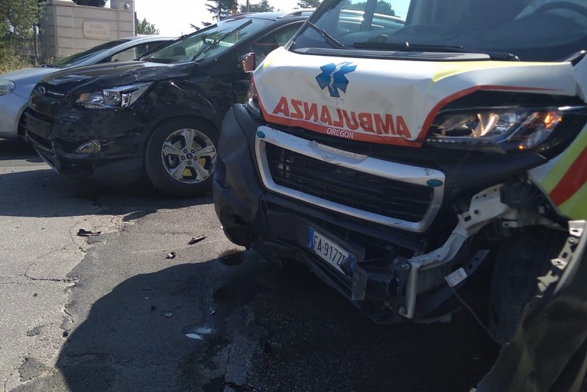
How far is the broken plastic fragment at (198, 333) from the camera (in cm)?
360.5
